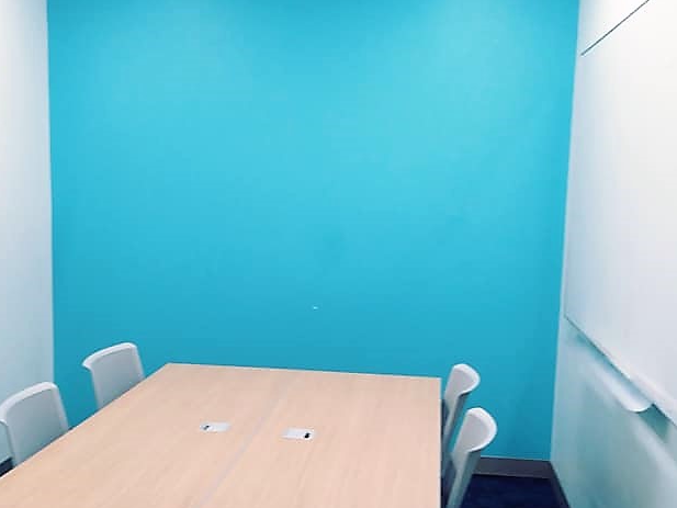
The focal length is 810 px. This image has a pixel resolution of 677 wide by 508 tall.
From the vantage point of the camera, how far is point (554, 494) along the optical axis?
4.34 m

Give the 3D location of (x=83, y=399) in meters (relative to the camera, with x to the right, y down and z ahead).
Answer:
(-1.54, 0.88, 4.74)

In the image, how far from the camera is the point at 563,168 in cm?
446

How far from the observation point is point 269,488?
2.24 m

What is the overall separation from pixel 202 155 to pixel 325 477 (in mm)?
2647

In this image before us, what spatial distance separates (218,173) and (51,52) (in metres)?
1.21

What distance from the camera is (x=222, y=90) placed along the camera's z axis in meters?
4.56

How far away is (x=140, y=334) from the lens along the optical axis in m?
4.68

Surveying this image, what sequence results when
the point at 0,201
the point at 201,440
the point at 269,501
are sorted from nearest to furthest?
the point at 269,501
the point at 201,440
the point at 0,201

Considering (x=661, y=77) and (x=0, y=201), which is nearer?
(x=661, y=77)

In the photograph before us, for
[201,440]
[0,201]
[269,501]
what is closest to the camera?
[269,501]

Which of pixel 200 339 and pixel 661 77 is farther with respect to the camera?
pixel 200 339

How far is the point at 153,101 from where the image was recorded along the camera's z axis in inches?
181

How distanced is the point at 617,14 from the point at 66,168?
9.84ft

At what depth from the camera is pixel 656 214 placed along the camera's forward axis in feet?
8.81

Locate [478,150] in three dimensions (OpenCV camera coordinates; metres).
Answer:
(0.75, -0.55, 4.48)

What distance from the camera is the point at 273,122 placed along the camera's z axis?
4546mm

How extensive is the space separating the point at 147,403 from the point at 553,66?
2.78m

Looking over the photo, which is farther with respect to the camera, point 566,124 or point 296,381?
point 566,124

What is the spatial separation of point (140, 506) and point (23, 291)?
264 cm

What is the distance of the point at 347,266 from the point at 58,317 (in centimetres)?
175

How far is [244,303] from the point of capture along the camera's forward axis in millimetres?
4633

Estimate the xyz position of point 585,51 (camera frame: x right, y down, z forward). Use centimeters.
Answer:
(120, -99, 414)
